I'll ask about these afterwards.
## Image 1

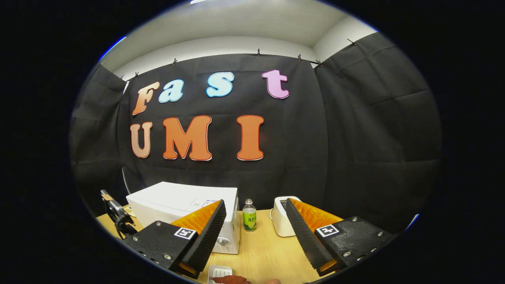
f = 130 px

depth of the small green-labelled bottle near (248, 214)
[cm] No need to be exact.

44 cm

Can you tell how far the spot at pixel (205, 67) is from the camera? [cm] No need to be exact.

72 cm

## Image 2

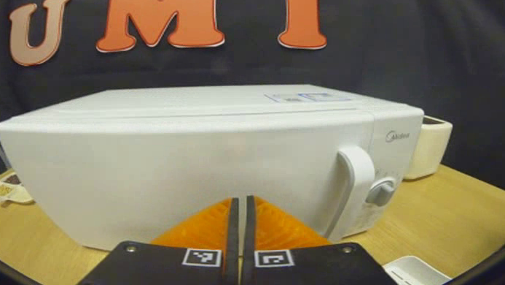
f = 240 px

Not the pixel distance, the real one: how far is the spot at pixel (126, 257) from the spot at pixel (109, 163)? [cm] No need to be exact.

10 cm

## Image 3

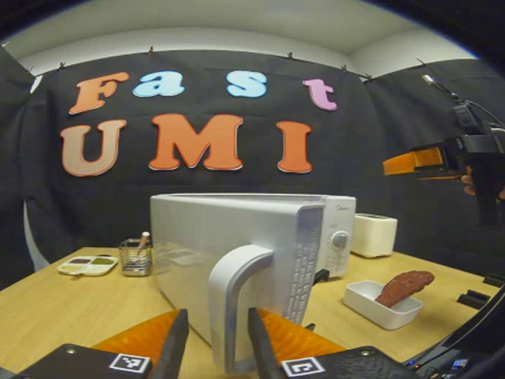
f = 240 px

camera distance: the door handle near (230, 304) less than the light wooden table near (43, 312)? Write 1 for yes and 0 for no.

1

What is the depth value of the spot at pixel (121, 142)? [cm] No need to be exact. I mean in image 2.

14 cm

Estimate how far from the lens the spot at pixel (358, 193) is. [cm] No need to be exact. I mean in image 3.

115 cm

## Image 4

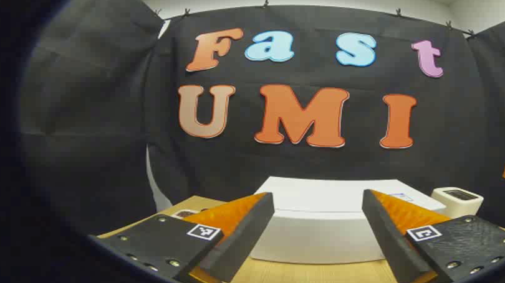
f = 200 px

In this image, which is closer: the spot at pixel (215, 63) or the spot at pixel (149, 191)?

the spot at pixel (215, 63)

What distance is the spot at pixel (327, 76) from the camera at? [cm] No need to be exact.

76 cm

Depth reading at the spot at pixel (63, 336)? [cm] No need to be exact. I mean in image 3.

20 cm

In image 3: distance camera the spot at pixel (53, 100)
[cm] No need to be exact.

78 cm

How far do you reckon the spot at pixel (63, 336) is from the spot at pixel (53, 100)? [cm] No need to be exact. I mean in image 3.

123 cm

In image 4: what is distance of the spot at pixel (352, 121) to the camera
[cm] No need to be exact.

74 cm

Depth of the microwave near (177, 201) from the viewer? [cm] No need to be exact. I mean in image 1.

33 cm

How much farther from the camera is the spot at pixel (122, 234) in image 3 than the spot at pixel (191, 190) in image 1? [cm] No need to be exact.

42 cm

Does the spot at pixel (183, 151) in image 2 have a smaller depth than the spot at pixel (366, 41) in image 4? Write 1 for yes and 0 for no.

1

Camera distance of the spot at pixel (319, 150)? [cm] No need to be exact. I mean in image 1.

76 cm

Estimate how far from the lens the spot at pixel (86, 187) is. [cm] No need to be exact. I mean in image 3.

82 cm

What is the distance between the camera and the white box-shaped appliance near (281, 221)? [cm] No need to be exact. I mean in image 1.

38 cm

